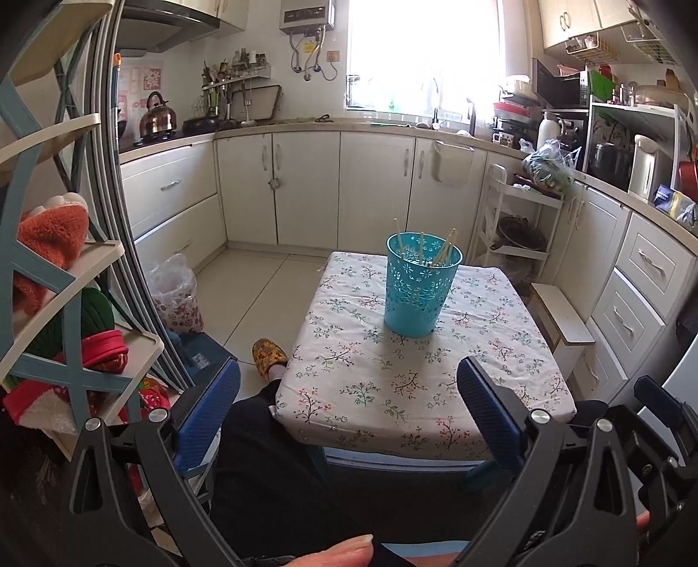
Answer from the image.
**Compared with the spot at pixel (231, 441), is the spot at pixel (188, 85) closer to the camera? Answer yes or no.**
No.

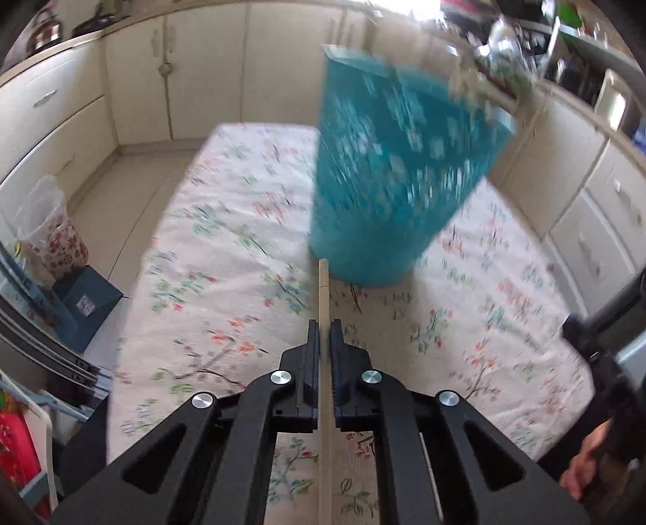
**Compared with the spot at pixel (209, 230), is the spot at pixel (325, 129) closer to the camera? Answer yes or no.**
Yes.

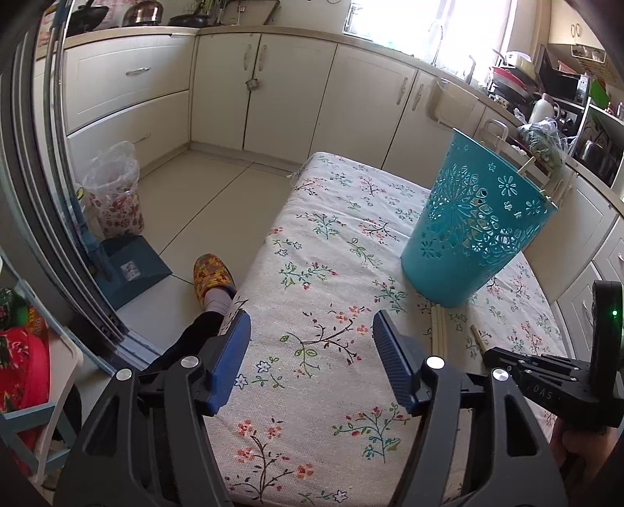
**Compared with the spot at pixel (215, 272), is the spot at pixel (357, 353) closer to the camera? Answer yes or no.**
Yes.

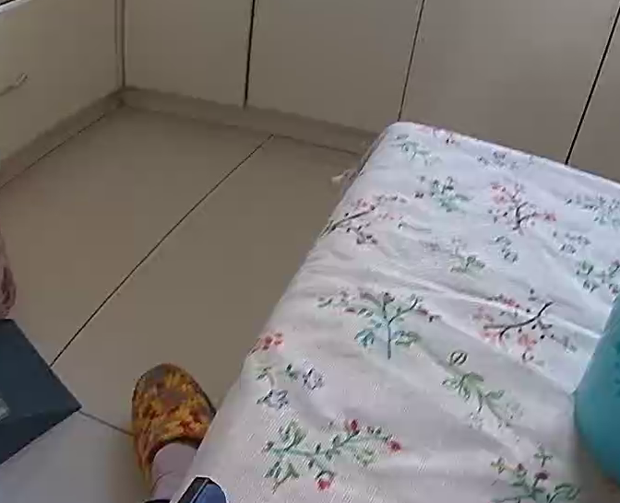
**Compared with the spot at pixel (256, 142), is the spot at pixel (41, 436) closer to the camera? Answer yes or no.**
Yes.

